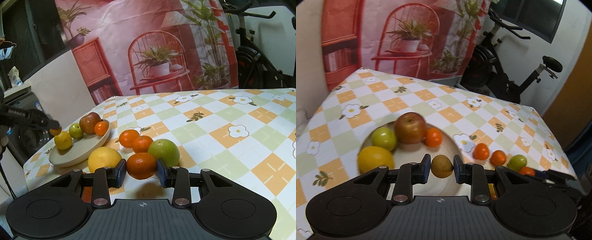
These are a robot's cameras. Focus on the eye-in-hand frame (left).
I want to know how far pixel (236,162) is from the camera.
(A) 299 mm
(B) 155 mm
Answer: (B) 155 mm
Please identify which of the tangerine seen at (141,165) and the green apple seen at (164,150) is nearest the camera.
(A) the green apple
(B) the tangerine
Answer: (B) the tangerine
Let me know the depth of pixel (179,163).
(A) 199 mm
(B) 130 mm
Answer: (A) 199 mm
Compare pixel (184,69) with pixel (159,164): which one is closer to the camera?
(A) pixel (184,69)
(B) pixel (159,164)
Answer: (B) pixel (159,164)
